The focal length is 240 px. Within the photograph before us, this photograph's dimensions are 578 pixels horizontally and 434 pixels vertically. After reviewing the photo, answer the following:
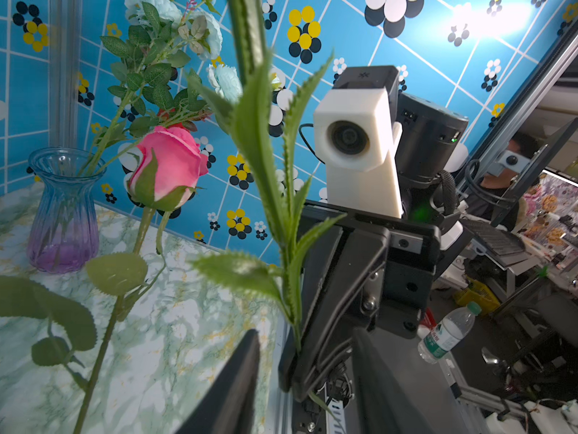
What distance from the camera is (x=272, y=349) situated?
1.949ft

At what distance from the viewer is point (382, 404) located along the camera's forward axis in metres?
0.063

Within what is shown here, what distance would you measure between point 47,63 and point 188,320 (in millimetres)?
642

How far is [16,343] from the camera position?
0.417m

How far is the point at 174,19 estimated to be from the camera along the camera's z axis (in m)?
0.422

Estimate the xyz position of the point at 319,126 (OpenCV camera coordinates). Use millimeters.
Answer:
(16, -44, 123)

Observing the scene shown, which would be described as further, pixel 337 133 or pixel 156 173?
pixel 156 173

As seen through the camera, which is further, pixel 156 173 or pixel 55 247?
pixel 55 247

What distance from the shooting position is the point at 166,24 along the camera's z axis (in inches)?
16.55

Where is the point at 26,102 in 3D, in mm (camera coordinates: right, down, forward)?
(-596, -244, 571)

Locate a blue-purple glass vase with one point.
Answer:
[62, 211]

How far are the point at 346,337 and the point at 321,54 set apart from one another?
576 millimetres

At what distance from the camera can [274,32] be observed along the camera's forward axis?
530 millimetres

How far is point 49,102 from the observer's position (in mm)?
619

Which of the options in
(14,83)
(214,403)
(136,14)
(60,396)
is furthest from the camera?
(14,83)

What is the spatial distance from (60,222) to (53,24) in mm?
416

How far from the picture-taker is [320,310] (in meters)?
0.121

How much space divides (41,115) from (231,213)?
50.6cm
